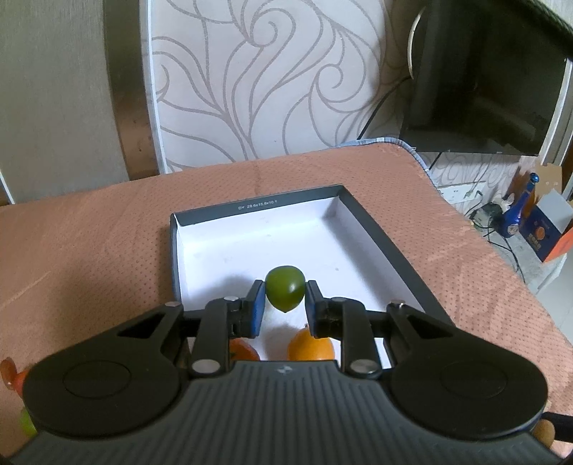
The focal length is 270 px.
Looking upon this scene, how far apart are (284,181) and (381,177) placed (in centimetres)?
15.2

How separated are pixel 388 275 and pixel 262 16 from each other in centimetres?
41.3

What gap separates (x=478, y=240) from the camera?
0.287m

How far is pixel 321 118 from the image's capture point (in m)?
0.489

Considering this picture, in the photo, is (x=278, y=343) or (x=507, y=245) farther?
(x=507, y=245)

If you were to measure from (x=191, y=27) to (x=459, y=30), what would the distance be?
0.482m

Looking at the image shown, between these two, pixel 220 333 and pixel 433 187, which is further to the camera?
pixel 433 187

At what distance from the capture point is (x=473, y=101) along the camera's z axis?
45.6 centimetres

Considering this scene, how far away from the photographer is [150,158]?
0.369 meters

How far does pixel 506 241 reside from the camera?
847 millimetres

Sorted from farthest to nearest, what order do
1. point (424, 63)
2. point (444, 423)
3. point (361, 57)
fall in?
point (361, 57) > point (424, 63) > point (444, 423)

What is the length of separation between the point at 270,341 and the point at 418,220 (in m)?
0.238

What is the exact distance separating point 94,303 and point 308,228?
8.85 inches

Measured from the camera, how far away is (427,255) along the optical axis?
0.262m

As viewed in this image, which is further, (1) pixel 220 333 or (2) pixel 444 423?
(1) pixel 220 333

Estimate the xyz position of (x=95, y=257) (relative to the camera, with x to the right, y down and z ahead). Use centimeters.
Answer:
(-20.0, 3.3, 22.8)

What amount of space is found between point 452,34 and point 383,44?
5.75 inches

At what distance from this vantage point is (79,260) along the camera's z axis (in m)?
0.221

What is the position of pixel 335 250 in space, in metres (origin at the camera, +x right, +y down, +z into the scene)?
(0.047, 0.024, 0.256)

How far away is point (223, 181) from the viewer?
1.112 feet

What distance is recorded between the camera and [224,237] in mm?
251

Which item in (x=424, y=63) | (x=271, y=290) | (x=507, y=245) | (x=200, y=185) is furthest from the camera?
(x=507, y=245)

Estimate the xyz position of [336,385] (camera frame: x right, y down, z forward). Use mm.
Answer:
(12, 38, 54)
